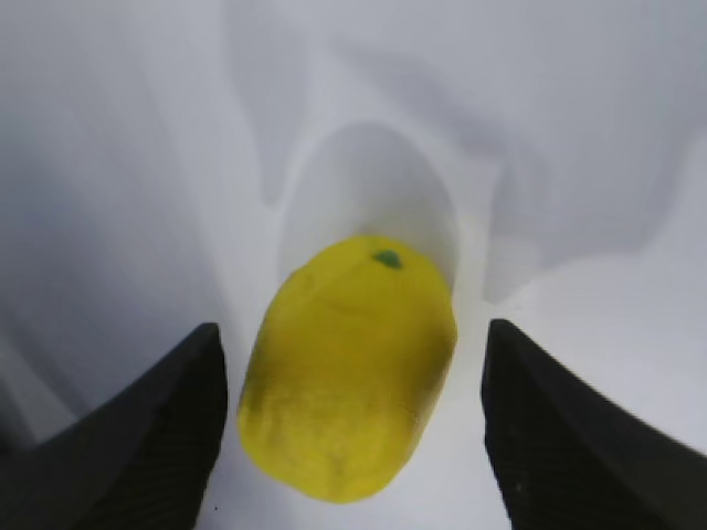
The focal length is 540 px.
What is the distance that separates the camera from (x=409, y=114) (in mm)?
138

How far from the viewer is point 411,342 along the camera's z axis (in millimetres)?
119

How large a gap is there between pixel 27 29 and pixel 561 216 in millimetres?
174

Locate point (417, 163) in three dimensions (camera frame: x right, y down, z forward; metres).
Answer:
(0.016, -0.021, 0.141)

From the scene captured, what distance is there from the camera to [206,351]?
0.339ft

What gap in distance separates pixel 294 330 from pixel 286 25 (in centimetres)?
8.0

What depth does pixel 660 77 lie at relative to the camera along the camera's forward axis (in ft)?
0.378

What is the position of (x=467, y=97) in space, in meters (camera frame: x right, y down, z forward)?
(0.027, -0.035, 0.131)

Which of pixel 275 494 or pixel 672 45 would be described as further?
pixel 275 494

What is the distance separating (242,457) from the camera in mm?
203

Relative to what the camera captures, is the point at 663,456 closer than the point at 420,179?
Yes

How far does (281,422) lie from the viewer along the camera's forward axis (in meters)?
0.115

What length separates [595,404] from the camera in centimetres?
8.5

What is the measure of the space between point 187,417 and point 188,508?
0.017m

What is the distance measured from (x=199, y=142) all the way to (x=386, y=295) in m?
0.080

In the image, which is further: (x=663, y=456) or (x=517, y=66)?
(x=517, y=66)

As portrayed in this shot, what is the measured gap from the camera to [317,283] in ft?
0.419

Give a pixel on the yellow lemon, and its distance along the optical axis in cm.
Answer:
(348, 381), 11.2 cm
